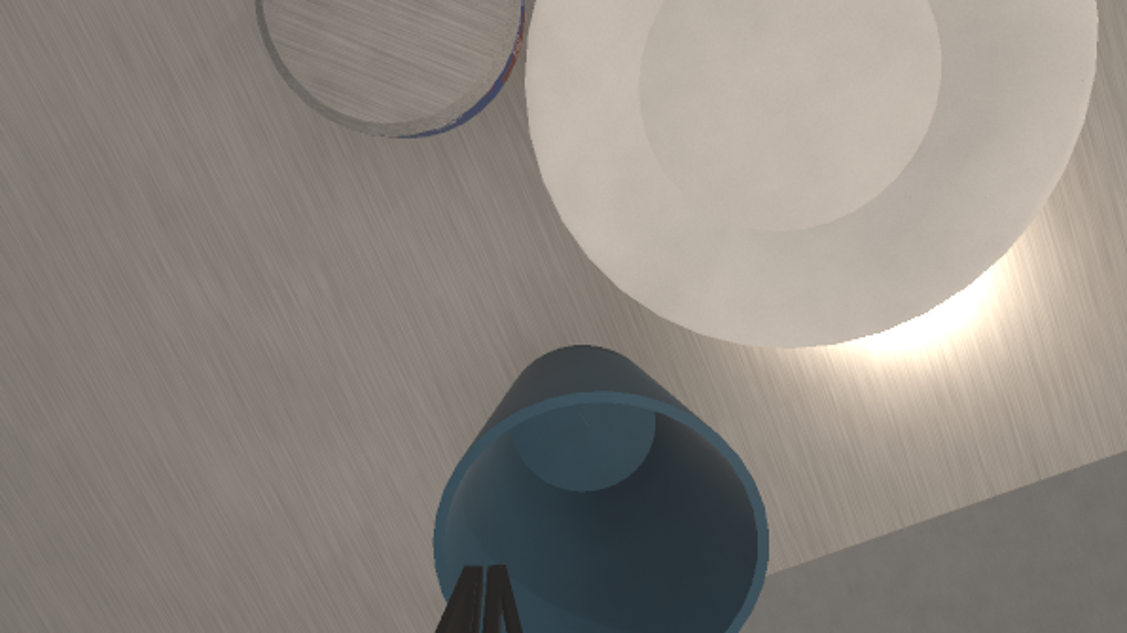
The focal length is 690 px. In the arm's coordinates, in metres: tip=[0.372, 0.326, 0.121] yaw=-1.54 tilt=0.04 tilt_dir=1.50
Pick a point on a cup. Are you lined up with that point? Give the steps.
Cup: pixel (605, 505)
Spot straight below the gripper: (510, 407)
Error right in the picture ≈ 0.032 m
Error up in the picture ≈ -0.052 m
Picture right, in the arm's axes = (cos(yaw), sin(yaw)) = (cos(-1.54), sin(-1.54)) = (0.031, -1.000)
Picture up, in the arm's axes = (-sin(yaw), cos(yaw)) = (1.000, 0.031)
Move = error right × picture right + error up × picture up = 0.032 × (0.031, -1.000) + (-0.052) × (1.000, 0.031) = (-0.051, -0.034) m
Goal = tip + move = (0.372, 0.326) + (-0.051, -0.034) = (0.321, 0.292) m
Length of the move = √((-0.051)² + (-0.034)²) = 0.061 m
Lined up (within 0.02 m)? 0.061 ≥ 0.02, so no
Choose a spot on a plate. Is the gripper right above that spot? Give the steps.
Plate: pixel (805, 126)
Spot straight below the gripper: (510, 407)
Error right in the picture ≈ 0.107 m
Error up in the picture ≈ 0.088 m
Picture right, in the arm's axes = (cos(yaw), sin(yaw)) = (cos(-1.54), sin(-1.54)) = (0.031, -1.000)
Picture up, in the arm's axes = (-sin(yaw), cos(yaw)) = (1.000, 0.031)
Move = error right × picture right + error up × picture up = 0.107 × (0.031, -1.000) + 0.088 × (1.000, 0.031) = (0.091, -0.104) m
Goal = tip + move = (0.372, 0.326) + (0.091, -0.104) = (0.463, 0.222) m
Length of the move = √(0.091² + (-0.104)²) = 0.138 m
Lined up (within 0.02 m)? 0.138 ≥ 0.02, so no
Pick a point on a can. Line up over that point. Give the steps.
Can: pixel (391, 33)
Spot straight below the gripper: (510, 407)
Error right in the picture ≈ -0.033 m
Error up in the picture ≈ 0.120 m
Picture right, in the arm's axes = (cos(yaw), sin(yaw)) = (cos(-1.54), sin(-1.54)) = (0.031, -1.000)
Picture up, in the arm's axes = (-sin(yaw), cos(yaw)) = (1.000, 0.031)
Move = error right × picture right + error up × picture up = -0.033 × (0.031, -1.000) + 0.120 × (1.000, 0.031) = (0.119, 0.037) m
Goal = tip + move = (0.372, 0.326) + (0.119, 0.037) = (0.491, 0.363) m
Length of the move = √(0.119² + 0.037²) = 0.125 m
Lined up already (within 0.02 m)? 0.125 ≥ 0.02, so no
